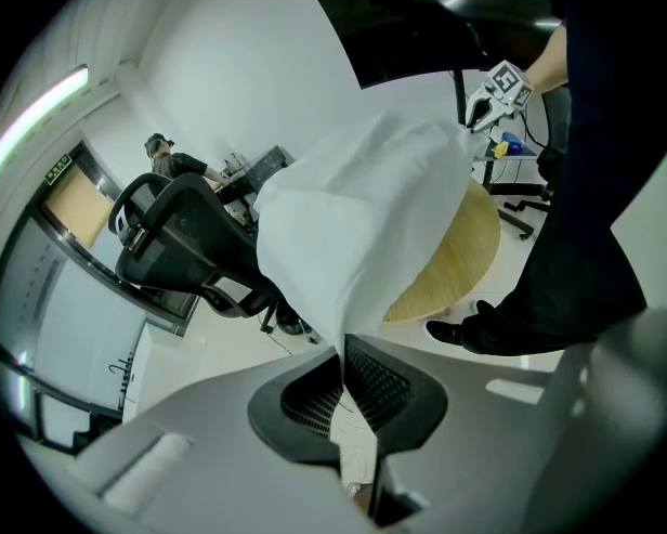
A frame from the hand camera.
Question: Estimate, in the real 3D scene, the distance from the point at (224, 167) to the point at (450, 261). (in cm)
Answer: 215.2

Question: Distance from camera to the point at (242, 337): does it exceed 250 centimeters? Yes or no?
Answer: No

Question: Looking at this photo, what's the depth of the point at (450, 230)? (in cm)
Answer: 30.1

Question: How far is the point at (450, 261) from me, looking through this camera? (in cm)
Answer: 26.9

